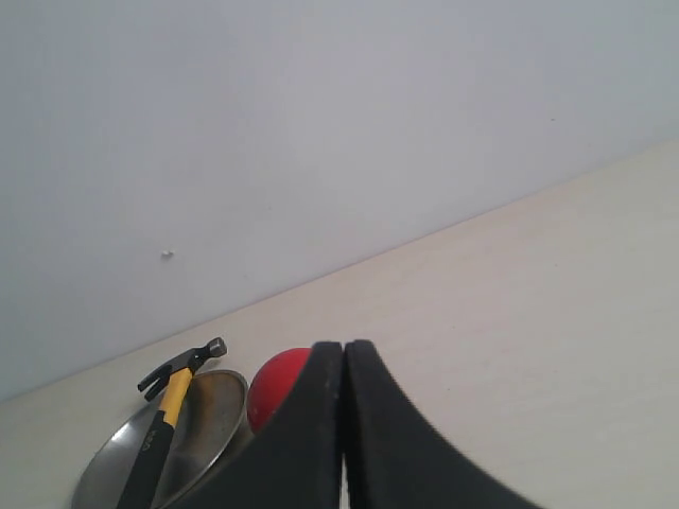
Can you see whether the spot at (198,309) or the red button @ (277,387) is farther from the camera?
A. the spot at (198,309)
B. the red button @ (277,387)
A
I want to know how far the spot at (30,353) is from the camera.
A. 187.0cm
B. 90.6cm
B
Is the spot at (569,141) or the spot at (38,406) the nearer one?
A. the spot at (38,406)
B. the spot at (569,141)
B
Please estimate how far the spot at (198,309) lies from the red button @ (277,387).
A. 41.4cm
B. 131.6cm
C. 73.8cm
A
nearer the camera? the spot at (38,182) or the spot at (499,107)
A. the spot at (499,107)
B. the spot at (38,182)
A
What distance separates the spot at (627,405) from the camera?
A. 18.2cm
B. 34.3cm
B
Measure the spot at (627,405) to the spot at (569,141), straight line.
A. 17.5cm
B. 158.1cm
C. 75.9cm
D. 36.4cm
D
